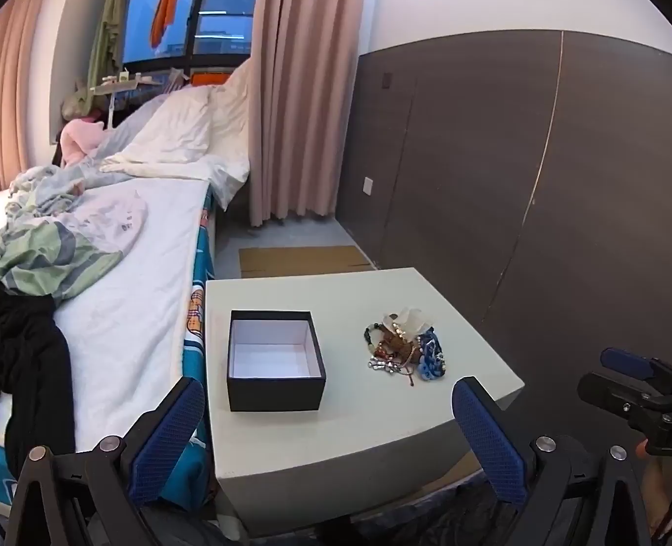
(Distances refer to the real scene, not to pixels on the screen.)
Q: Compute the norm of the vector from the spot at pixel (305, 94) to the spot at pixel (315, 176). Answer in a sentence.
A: It comes to 54cm.
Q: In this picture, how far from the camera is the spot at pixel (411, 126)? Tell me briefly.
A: About 122cm.
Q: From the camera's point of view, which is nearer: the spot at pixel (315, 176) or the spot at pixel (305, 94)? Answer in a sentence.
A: The spot at pixel (305, 94) is nearer the lens.
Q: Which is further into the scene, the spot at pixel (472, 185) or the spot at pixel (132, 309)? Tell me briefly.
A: Probably the spot at pixel (472, 185).
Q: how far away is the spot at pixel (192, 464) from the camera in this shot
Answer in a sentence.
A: I'd say 24cm.
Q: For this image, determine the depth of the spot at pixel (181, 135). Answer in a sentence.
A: The camera is 138cm from the spot at pixel (181, 135).
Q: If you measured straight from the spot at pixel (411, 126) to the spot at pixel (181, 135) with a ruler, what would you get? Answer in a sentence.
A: That's roughly 119cm.
